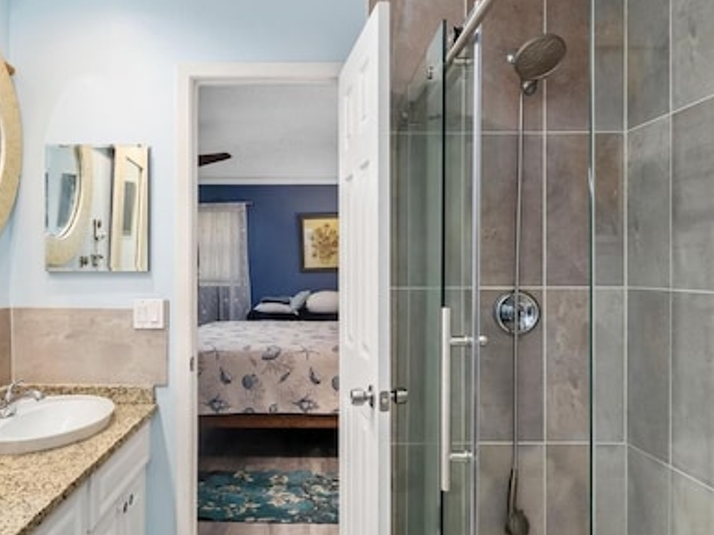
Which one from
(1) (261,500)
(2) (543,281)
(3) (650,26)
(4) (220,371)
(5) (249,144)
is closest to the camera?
(3) (650,26)

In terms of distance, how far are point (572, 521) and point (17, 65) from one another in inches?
114

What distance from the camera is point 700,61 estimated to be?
132 centimetres

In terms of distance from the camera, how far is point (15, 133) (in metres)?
2.17

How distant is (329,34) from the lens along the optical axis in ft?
7.60

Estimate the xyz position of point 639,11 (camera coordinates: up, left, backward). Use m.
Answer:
(0.51, -0.57, -1.11)

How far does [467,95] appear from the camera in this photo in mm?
1333

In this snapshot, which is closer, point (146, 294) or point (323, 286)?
point (146, 294)

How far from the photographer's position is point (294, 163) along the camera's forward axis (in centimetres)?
656

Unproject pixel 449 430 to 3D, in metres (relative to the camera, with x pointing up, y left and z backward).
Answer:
(-0.43, -0.24, -1.38)

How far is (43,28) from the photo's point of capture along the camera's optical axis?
7.49 feet

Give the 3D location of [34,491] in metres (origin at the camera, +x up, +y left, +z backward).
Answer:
(-0.58, 0.83, -1.33)

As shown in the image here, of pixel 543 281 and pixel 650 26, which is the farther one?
pixel 543 281

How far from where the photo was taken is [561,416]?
2.02 meters

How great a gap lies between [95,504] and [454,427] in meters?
1.14

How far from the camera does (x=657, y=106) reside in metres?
1.25

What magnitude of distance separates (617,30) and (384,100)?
2.28 feet

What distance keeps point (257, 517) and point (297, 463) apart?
754 mm

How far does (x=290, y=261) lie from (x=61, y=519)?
5.56m

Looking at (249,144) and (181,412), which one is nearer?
(181,412)

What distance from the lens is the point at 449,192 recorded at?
1.46 meters

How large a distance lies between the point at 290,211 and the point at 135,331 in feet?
15.4

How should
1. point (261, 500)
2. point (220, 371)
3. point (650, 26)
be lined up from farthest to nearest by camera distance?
point (220, 371)
point (261, 500)
point (650, 26)
